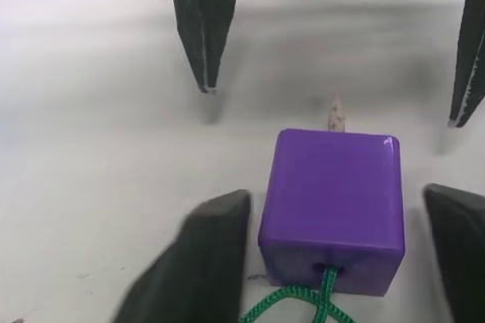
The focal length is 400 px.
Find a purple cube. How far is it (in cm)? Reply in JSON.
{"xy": [333, 210], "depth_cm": 8.4}
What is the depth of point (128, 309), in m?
0.06
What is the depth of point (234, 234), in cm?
8.5
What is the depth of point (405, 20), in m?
0.16
